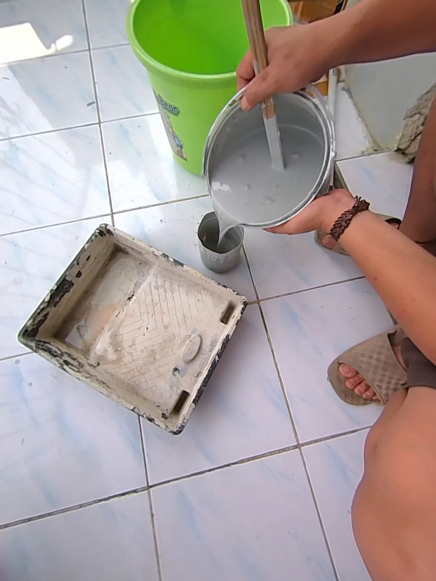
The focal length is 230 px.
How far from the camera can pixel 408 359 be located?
29.8cm

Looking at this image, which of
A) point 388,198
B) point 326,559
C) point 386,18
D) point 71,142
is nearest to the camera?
point 386,18

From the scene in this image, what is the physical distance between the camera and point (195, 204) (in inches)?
23.10

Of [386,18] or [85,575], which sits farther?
[85,575]

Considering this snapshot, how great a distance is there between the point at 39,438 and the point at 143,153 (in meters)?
0.722

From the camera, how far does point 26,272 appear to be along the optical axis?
549mm

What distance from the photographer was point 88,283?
0.523m

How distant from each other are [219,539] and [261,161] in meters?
0.681

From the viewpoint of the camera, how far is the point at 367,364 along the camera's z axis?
45.3cm

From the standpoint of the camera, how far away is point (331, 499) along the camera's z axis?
1.421 feet

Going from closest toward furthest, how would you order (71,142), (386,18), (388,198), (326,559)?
1. (386,18)
2. (326,559)
3. (388,198)
4. (71,142)

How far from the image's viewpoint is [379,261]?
0.268 metres

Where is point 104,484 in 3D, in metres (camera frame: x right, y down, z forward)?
(-0.220, 0.376, 0.443)

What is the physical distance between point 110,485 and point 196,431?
7.47 inches

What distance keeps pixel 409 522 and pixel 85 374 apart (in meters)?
0.466

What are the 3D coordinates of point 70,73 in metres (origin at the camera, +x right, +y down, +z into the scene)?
(-0.454, -0.669, 0.703)

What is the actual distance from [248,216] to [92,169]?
50.6cm

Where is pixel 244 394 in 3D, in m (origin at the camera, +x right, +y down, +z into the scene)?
(0.056, 0.218, 0.478)

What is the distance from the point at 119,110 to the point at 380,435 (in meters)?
0.919

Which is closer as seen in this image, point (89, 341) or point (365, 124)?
point (89, 341)

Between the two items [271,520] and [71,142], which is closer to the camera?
[271,520]

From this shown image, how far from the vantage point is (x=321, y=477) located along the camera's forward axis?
0.438m

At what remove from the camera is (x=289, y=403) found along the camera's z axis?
1.557 ft
